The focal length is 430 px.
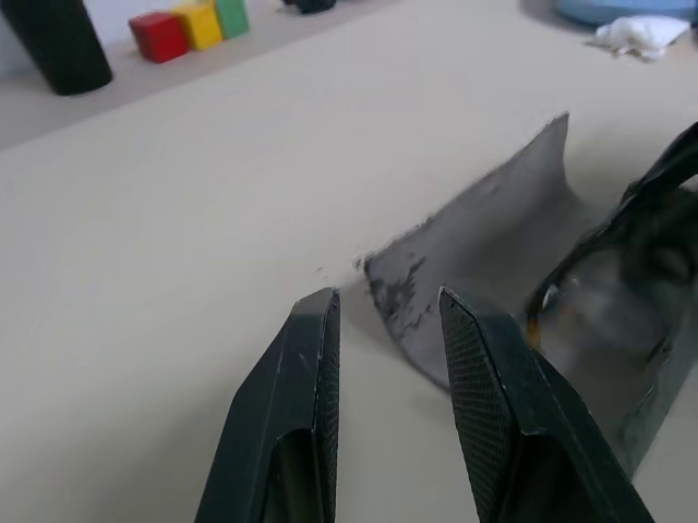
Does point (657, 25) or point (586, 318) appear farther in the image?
point (657, 25)

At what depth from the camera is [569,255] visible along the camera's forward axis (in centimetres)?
19.8

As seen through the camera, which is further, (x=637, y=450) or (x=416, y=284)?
(x=416, y=284)

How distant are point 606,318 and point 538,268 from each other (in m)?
0.035

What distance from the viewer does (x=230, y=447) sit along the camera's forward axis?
6.1 cm

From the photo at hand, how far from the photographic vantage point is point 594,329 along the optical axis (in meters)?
0.173

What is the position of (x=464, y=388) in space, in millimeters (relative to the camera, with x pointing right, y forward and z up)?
(23, 84, -25)

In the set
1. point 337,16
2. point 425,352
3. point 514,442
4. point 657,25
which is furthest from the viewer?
point 337,16

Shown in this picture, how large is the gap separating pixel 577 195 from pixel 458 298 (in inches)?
7.09

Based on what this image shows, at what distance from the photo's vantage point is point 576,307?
18.0 centimetres

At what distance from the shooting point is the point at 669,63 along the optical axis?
0.344m

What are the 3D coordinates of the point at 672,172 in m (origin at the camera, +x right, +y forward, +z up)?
(0.118, 0.155, 0.033)

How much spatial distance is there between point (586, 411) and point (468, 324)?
0.081ft

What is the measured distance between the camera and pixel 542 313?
179 millimetres

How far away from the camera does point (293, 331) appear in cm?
8.0

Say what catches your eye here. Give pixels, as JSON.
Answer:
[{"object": "case", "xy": [491, 219]}]

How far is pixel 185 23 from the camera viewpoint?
1.516 ft
